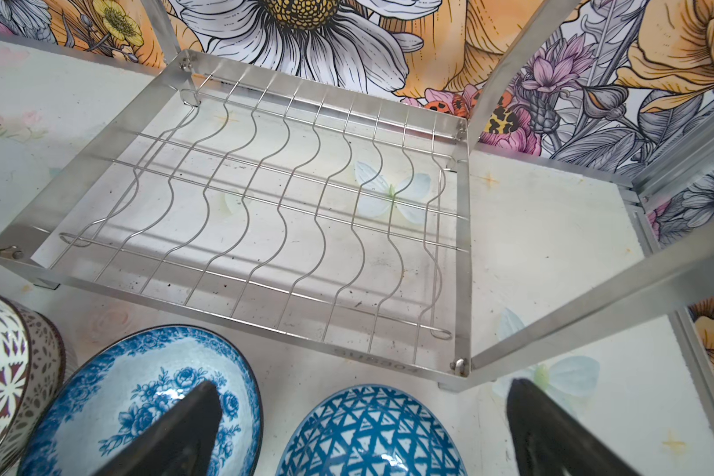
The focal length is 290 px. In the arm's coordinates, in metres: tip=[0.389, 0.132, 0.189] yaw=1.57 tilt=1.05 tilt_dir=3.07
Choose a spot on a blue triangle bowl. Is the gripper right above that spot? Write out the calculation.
Blue triangle bowl: at (370, 432)
Spot straight below the gripper: (341, 415)
Offset right in the image: about 0.018 m
Offset up in the image: about -0.009 m
Image right, in the arm's axes = (cos(yaw), sin(yaw)) = (cos(1.57), sin(1.57)) = (0.001, 1.000)
Image up, in the arm's axes = (-sin(yaw), cos(yaw)) = (-1.000, 0.001)
Move = offset right * image right + offset up * image up = 0.018 * (0.001, 1.000) + (-0.009) * (-1.000, 0.001) = (0.009, 0.018) m
Goal = tip + move = (0.389, 0.132) + (0.009, 0.018) = (0.398, 0.150) m
Distance to move = sqrt(0.009^2 + 0.018^2) = 0.02012 m
Lined up (within 0.02 m)? 0.02012 >= 0.02, so no
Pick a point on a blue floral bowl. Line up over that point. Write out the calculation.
Blue floral bowl: at (133, 396)
Spot straight below the gripper: (341, 415)
Offset right in the image: about -0.141 m
Offset up in the image: about 0.013 m
Image right, in the arm's axes = (cos(yaw), sin(yaw)) = (cos(1.57), sin(1.57)) = (0.001, 1.000)
Image up, in the arm's axes = (-sin(yaw), cos(yaw)) = (-1.000, 0.001)
Move = offset right * image right + offset up * image up = -0.141 * (0.001, 1.000) + 0.013 * (-1.000, 0.001) = (-0.013, -0.141) m
Goal = tip + move = (0.389, 0.132) + (-0.013, -0.141) = (0.376, -0.009) m
Distance to move = sqrt((-0.013)^2 + (-0.141)^2) = 0.142 m
Lined up to begin with (within 0.02 m)? 0.142 >= 0.02, so no
